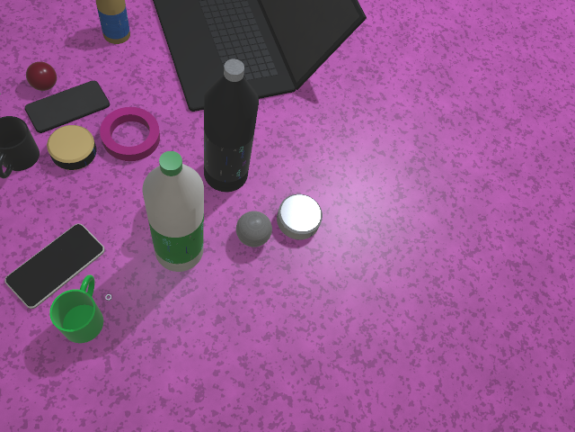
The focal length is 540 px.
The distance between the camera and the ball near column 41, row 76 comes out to forty-two inches.
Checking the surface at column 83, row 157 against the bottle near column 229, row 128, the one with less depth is the bottle near column 229, row 128.
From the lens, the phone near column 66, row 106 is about forty-three inches away.
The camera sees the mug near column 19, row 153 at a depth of thirty-eight inches.
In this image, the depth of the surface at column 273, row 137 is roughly forty-four inches.
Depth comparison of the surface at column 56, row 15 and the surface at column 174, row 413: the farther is the surface at column 56, row 15.
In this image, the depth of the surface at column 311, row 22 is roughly forty-five inches.
